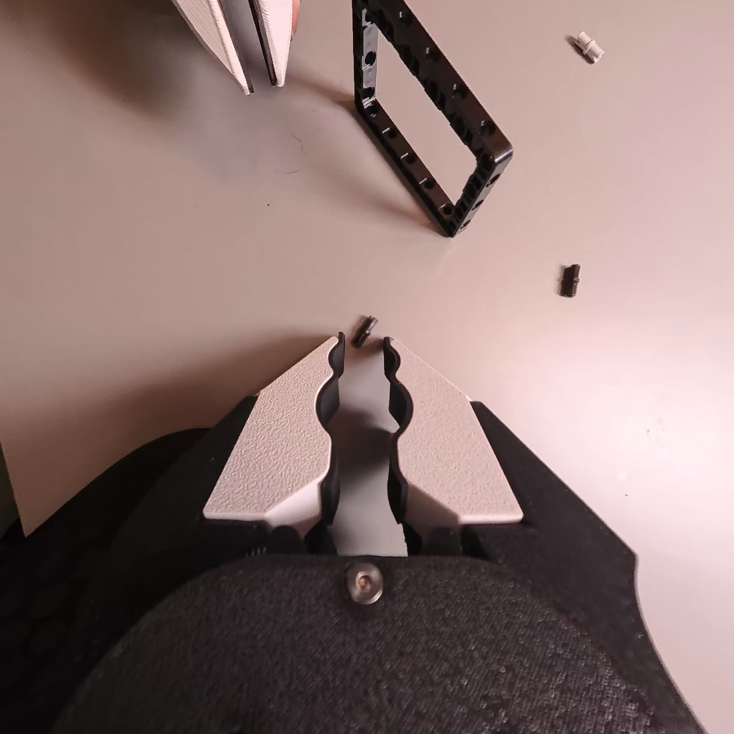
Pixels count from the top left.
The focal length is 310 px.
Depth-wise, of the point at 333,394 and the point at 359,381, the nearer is the point at 333,394.
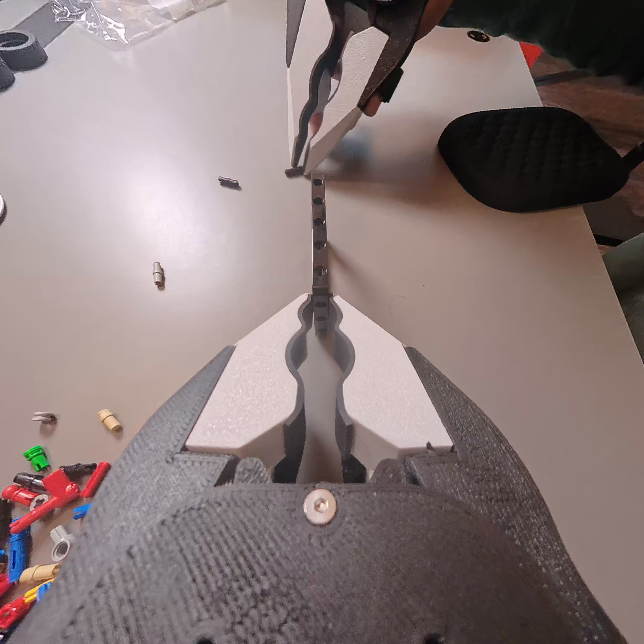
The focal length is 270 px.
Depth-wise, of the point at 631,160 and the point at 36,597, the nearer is the point at 36,597.
